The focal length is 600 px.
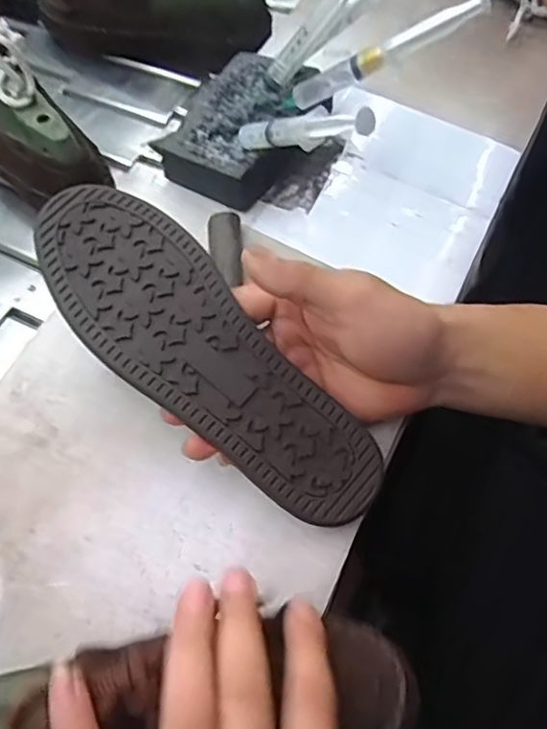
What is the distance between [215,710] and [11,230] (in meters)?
0.46

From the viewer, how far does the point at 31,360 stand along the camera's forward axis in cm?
40.4

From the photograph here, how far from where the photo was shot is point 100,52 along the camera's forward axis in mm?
640

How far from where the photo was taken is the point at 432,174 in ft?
1.52

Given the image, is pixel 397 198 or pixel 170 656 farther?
pixel 397 198

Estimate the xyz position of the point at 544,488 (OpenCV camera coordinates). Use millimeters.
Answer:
(223, 102, 486)

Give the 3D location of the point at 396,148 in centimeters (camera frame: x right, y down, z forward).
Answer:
(9.7, -17.0, 47.6)

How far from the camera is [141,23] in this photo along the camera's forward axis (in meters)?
0.61

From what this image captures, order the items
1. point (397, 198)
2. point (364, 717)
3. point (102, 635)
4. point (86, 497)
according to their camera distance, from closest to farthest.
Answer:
point (364, 717) → point (102, 635) → point (86, 497) → point (397, 198)

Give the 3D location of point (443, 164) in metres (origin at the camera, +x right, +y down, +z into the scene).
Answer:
(0.132, -0.156, 0.471)

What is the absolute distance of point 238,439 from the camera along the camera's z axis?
0.32 metres

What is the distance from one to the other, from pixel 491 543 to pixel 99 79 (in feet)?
2.00

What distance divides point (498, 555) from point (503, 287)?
0.40 meters

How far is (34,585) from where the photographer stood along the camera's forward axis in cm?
33.3

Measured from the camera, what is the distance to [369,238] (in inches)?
17.21

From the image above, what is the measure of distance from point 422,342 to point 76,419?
0.717 ft

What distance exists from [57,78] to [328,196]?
1.231 feet

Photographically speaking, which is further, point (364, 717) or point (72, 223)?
point (72, 223)

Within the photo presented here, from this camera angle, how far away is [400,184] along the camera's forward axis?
1.510 feet

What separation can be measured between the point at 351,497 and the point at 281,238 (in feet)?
0.68

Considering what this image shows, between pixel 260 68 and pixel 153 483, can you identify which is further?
pixel 260 68

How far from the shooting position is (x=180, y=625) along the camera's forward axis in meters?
0.25

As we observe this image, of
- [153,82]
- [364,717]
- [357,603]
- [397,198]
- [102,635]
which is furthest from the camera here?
[153,82]
